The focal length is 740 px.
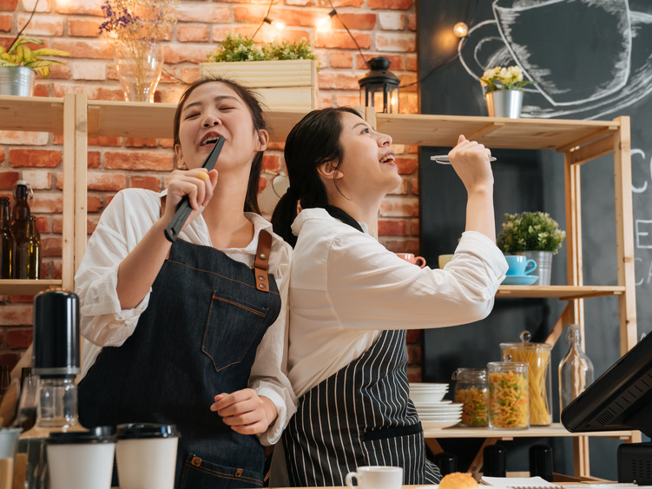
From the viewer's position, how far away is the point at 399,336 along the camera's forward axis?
167 cm

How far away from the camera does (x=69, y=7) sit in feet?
8.12

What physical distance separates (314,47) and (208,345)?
155cm

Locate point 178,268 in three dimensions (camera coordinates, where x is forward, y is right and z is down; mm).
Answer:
(1427, -287, 47)

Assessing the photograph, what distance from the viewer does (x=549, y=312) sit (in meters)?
2.66

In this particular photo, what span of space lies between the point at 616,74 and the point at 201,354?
2108 millimetres

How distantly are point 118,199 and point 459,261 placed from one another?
0.71 meters

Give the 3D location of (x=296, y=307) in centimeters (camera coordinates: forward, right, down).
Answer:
(161, -6, 14)

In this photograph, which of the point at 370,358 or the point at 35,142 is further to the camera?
the point at 35,142

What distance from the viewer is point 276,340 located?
5.04 ft

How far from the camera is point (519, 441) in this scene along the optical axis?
257 centimetres

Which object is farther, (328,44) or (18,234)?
(328,44)

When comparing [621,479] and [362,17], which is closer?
[621,479]

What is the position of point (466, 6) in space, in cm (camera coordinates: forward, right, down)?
(272, 51, -87)

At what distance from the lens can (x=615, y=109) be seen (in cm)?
280

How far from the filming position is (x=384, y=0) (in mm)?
2710

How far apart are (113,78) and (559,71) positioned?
5.28ft

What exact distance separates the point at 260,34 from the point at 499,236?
1.08 meters

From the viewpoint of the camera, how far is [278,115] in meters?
2.19

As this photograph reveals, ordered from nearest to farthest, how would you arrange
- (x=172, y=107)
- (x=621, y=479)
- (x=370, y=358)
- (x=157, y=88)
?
(x=621, y=479) → (x=370, y=358) → (x=172, y=107) → (x=157, y=88)

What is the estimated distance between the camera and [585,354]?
2582mm

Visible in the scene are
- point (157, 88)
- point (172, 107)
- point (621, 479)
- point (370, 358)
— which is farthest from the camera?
point (157, 88)

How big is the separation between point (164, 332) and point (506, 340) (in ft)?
5.09
